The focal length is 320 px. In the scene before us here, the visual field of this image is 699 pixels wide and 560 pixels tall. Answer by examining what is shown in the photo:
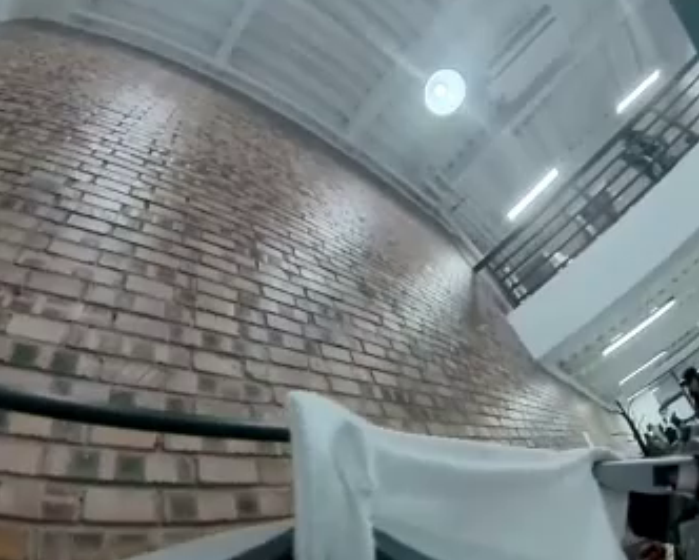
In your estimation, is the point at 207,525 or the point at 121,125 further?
the point at 121,125

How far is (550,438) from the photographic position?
1746 millimetres

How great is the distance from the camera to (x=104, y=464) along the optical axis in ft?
1.141

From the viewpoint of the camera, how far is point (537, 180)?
540.1 centimetres

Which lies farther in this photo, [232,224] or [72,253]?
[232,224]

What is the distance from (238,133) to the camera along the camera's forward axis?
206.9 centimetres

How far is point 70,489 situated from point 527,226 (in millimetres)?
4497

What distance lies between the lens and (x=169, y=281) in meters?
0.731

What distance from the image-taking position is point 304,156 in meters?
2.652

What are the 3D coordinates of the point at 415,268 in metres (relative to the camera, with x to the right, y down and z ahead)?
(0.461, -0.089, 2.249)

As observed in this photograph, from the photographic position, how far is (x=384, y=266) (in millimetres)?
1827

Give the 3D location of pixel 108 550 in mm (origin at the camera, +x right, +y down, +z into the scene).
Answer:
(-334, 345, 258)

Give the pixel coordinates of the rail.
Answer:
[78,411]

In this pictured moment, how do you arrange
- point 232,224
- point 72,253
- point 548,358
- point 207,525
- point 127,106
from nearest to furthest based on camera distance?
point 207,525
point 72,253
point 232,224
point 127,106
point 548,358

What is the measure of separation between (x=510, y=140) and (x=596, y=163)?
173.0 cm

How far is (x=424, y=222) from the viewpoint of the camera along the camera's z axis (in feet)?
13.365

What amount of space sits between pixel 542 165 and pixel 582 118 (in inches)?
42.99

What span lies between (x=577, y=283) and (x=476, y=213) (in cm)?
284.0
